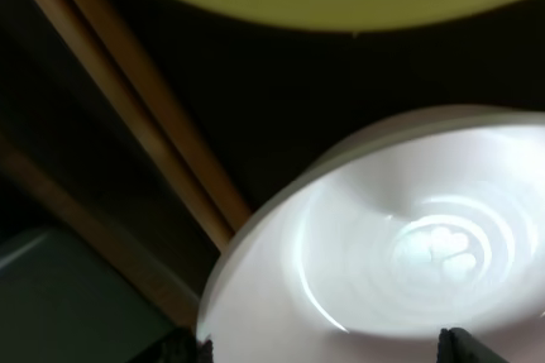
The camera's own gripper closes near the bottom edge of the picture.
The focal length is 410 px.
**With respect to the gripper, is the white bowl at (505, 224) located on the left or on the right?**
right

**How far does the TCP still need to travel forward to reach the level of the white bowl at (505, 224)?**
3.5 cm

